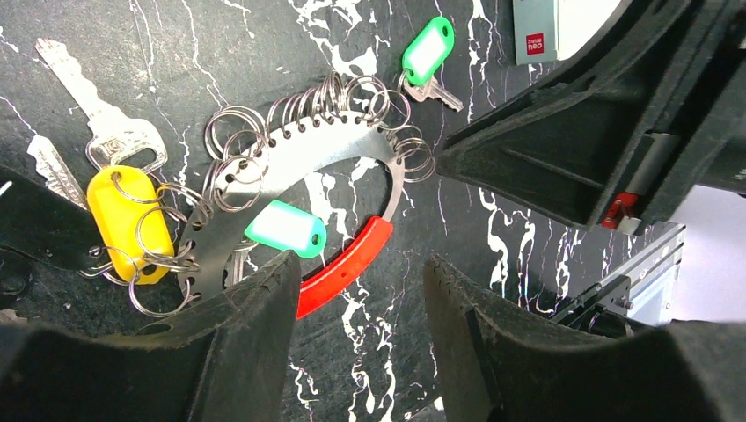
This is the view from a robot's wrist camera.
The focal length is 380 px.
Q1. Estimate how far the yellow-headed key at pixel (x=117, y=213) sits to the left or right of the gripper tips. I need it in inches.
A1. Roughly 3.5 in left.

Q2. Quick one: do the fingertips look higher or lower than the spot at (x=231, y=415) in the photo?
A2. In the photo, the fingertips appear higher than the spot at (x=231, y=415).

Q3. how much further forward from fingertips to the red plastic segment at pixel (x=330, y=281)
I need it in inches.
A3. 0.8 in forward.

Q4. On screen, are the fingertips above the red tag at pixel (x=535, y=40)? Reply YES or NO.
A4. NO.

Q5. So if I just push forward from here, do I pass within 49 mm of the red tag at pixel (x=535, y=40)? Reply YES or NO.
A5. NO.

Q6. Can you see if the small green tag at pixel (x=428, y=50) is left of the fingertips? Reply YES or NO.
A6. NO.

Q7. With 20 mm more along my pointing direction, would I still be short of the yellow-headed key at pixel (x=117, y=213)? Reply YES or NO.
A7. NO.

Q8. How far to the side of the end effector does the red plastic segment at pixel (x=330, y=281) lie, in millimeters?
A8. That's 17 mm left.

